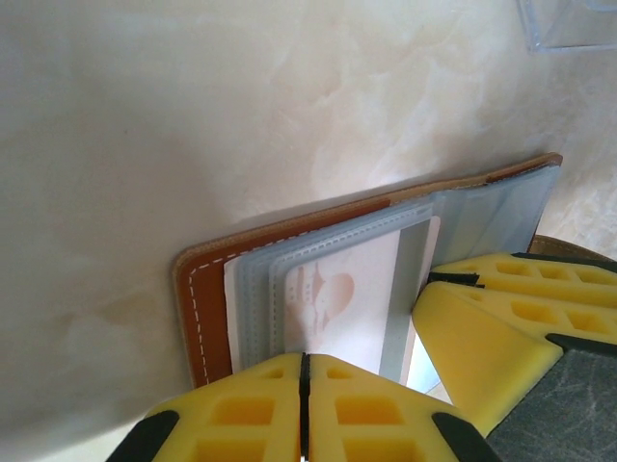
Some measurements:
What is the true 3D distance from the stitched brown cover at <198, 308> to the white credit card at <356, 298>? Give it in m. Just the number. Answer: 0.045
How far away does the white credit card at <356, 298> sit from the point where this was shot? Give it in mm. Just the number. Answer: 104
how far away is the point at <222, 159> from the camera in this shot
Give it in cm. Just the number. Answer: 7.0
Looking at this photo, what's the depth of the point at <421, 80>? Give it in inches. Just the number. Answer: 3.6
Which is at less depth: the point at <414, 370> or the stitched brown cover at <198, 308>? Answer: stitched brown cover at <198, 308>
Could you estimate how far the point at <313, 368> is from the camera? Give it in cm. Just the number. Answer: 8.0
